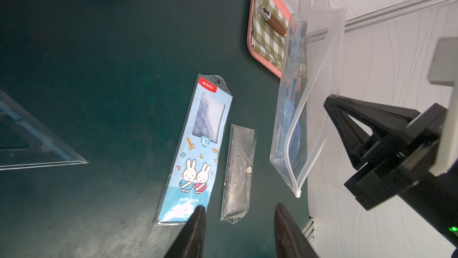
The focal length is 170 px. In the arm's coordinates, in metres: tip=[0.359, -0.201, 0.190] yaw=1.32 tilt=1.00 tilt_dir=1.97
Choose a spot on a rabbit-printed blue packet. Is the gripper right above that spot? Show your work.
Rabbit-printed blue packet: at (193, 172)
Going straight down, the gripper lands at: (123, 171)
Gap right in the picture ~ 0.093 m
Gap up in the picture ~ -0.016 m
Picture right, in the arm's axes = (cos(yaw), sin(yaw)) = (cos(1.32), sin(1.32)) = (0.248, 0.969)
Picture up, in the arm's axes = (-sin(yaw), cos(yaw)) = (-0.969, 0.248)
Move = gap right * picture right + gap up * picture up = 0.093 * (0.248, 0.969) + (-0.016) * (-0.969, 0.248) = (0.039, 0.086) m
Target = tip + move = (0.359, -0.201) + (0.039, 0.086) = (0.398, -0.115) m
Distance to move = sqrt(0.039**2 + 0.086**2) = 0.094 m
Lined up (within 0.02 m)? 0.094 >= 0.02, so no
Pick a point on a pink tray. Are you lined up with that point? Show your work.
Pink tray: at (271, 67)
Going straight down, the gripper lands at: (123, 171)
Gap right in the picture ~ 0.334 m
Gap up in the picture ~ 0.203 m
Picture right, in the arm's axes = (cos(yaw), sin(yaw)) = (cos(1.32), sin(1.32)) = (0.248, 0.969)
Picture up, in the arm's axes = (-sin(yaw), cos(yaw)) = (-0.969, 0.248)
Move = gap right * picture right + gap up * picture up = 0.334 * (0.248, 0.969) + 0.203 * (-0.969, 0.248) = (-0.114, 0.374) m
Target = tip + move = (0.359, -0.201) + (-0.114, 0.374) = (0.245, 0.173) m
Distance to move = sqrt((-0.114)**2 + 0.374**2) = 0.391 m
Lined up (within 0.02 m)? 0.391 >= 0.02, so no
